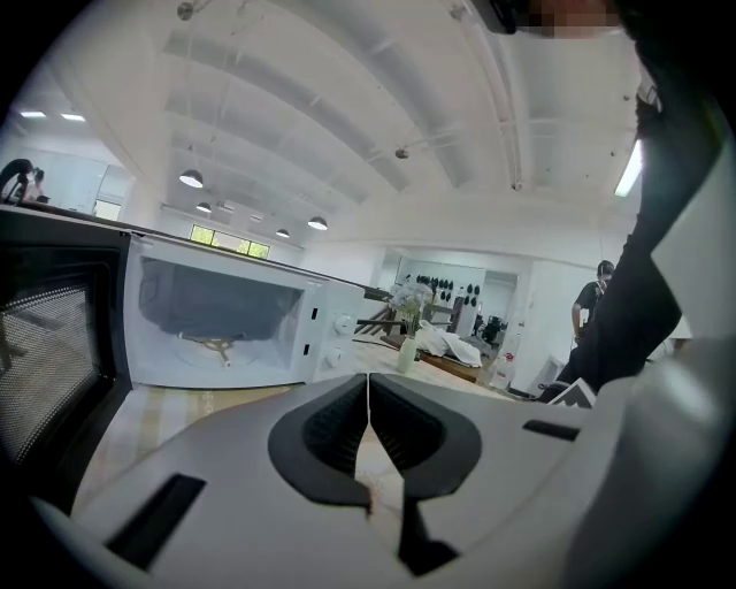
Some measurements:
Prompt: Is the distance from the camera to the microwave near (x=219, y=329) smaller than the distance from the camera to the spot at (x=345, y=190)?
Response: yes

Prompt: Depth comparison between the spot at (x=284, y=324) and the spot at (x=243, y=161): which is farther?
Response: the spot at (x=243, y=161)

Prompt: So how far away from us is the spot at (x=415, y=275) in this picture (feet)?
Response: 17.5 feet

Prompt: Which is further off, the spot at (x=352, y=268) or the spot at (x=307, y=381)?
Response: the spot at (x=352, y=268)

